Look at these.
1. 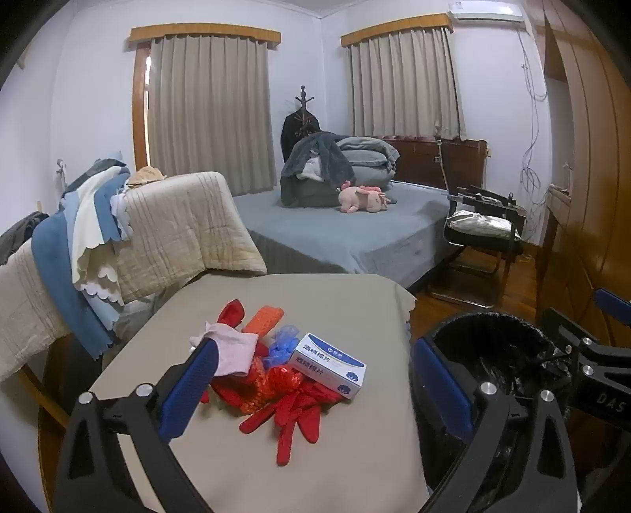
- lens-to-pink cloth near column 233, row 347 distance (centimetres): 30.3
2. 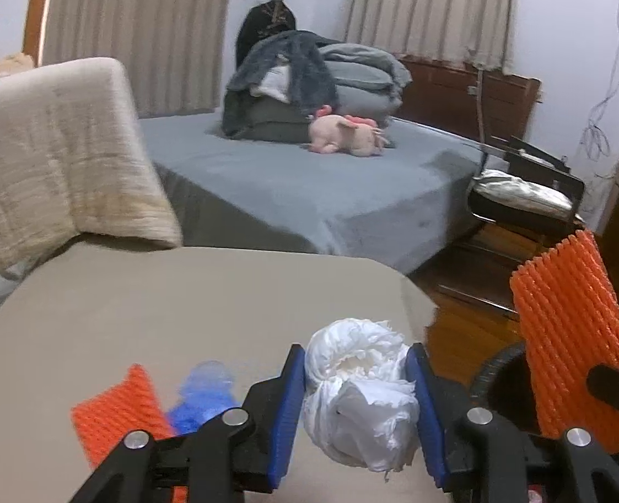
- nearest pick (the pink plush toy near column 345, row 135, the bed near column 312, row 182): bed
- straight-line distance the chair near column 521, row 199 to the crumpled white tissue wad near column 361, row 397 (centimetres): 119.2
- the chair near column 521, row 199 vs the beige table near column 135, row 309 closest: beige table
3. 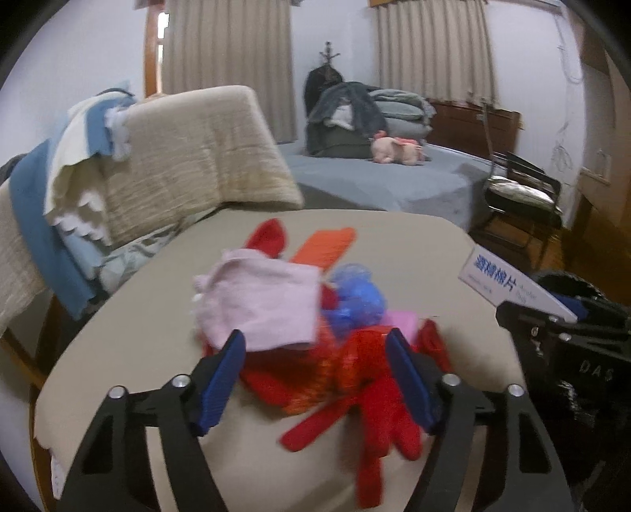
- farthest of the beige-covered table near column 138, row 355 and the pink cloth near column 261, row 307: beige-covered table
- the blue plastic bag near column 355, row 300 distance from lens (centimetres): 22.9
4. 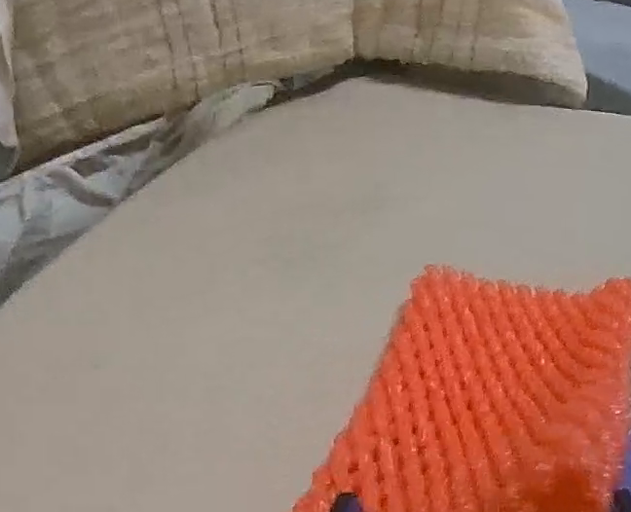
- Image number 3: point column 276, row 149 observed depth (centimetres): 46.1
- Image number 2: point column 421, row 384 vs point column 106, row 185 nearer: point column 421, row 384
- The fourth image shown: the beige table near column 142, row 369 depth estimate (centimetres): 23.8
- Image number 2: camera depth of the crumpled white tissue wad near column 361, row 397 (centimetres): 9.2
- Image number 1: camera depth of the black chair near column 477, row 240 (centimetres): 106.8
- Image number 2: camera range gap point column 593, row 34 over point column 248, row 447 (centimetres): 124.0
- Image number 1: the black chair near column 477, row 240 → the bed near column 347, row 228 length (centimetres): 71.0
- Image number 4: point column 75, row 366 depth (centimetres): 24.6
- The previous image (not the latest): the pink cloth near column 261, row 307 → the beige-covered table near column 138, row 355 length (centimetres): 19.2
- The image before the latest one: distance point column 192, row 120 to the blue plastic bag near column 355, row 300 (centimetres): 44.8
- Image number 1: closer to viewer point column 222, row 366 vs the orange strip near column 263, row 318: point column 222, row 366
